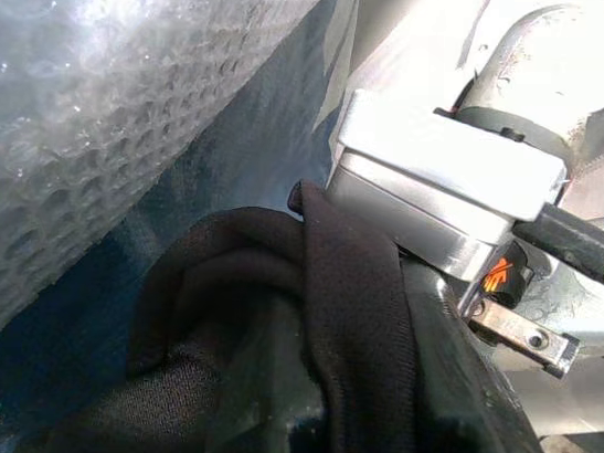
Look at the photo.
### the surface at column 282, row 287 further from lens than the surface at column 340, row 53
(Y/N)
N

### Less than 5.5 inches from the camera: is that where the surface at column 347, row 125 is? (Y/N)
Y

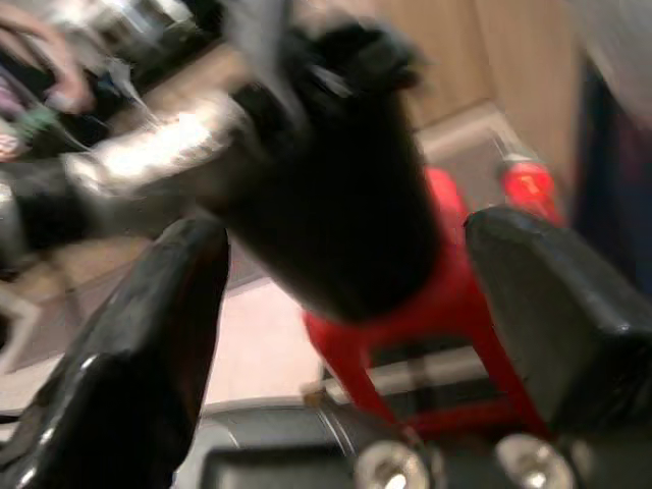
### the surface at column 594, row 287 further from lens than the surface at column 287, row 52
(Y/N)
N

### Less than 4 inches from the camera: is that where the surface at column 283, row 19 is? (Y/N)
N

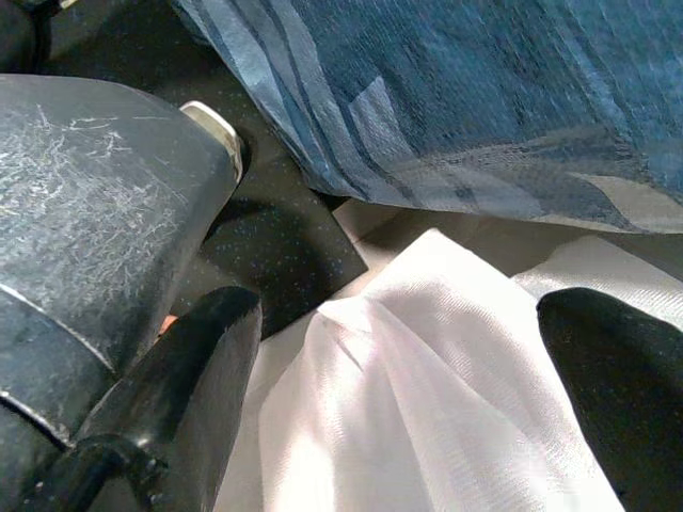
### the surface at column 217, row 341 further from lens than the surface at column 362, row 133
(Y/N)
N

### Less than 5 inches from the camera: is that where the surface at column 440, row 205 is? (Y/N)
N

